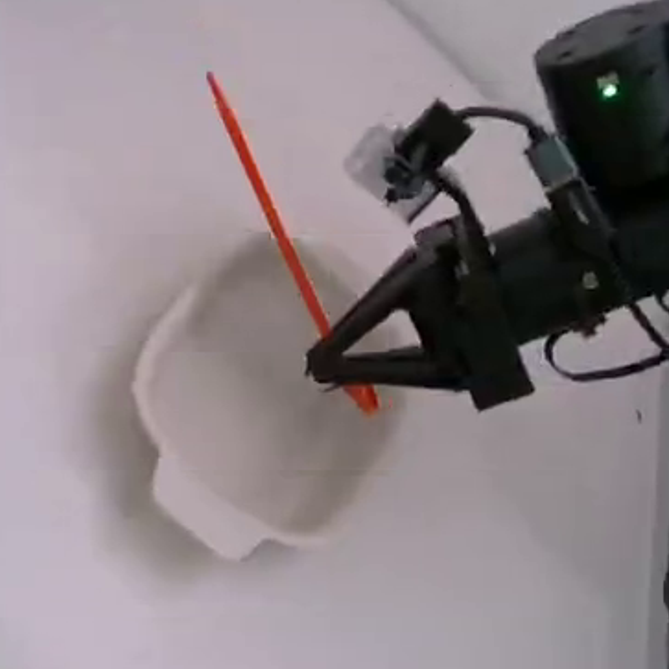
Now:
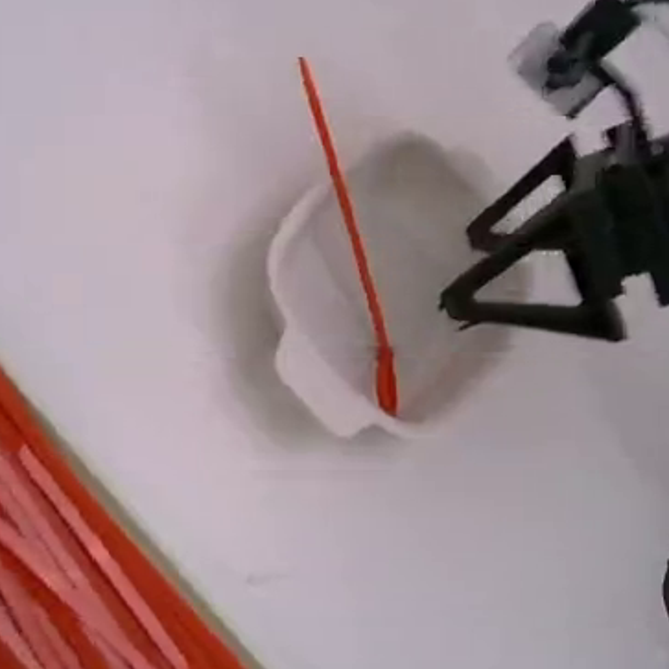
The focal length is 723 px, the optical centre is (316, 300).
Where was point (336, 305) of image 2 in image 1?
[214, 418]
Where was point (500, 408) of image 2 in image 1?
[395, 498]
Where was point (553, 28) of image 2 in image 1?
[388, 133]
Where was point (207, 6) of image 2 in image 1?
[51, 131]
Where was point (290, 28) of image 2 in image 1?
[140, 145]
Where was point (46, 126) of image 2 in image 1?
out of view
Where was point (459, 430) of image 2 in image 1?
[357, 528]
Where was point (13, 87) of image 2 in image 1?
out of view
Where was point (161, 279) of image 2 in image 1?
[22, 419]
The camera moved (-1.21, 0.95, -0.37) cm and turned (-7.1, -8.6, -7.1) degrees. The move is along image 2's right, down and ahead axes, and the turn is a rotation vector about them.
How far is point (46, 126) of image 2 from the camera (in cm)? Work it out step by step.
In image 1: out of view, so can't triangulate
Estimated depth ≈ 37.0 cm
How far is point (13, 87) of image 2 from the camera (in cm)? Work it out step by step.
In image 1: out of view, so can't triangulate
Estimated depth ≈ 36.8 cm
